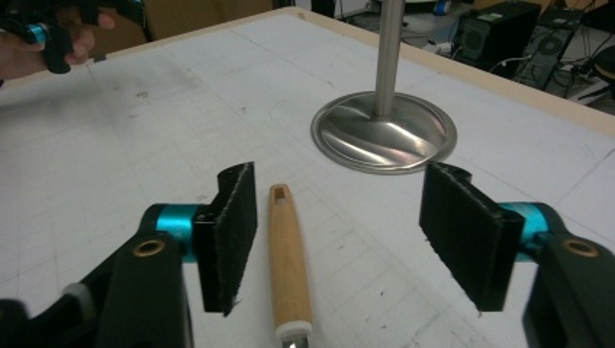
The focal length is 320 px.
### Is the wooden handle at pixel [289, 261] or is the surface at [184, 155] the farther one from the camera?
The surface at [184, 155] is the more distant one.

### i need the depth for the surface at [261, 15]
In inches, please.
Estimated at 27.8 in.

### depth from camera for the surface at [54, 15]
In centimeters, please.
Depth: 31.8 cm.

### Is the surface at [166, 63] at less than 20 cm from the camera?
No

